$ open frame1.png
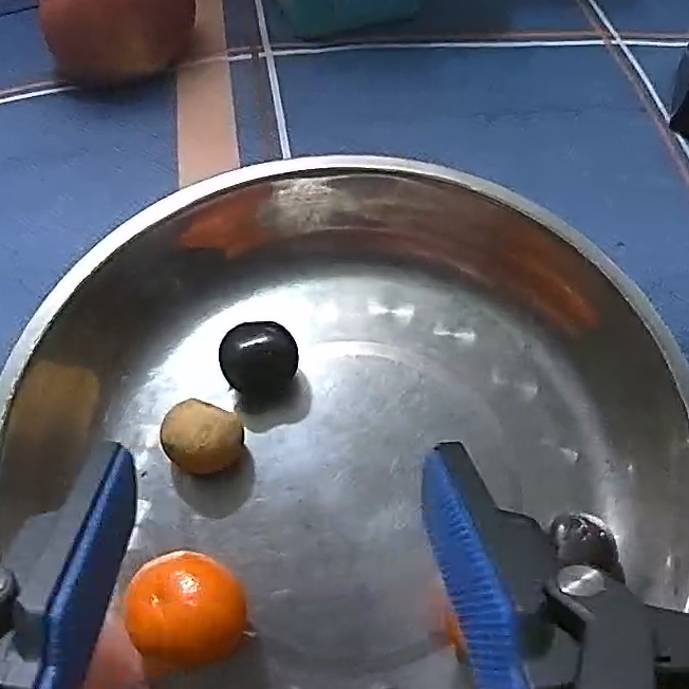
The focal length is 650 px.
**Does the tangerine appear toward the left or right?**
left

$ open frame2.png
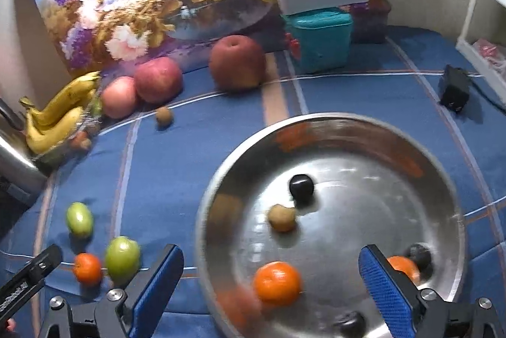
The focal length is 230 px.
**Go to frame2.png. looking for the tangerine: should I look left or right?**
left

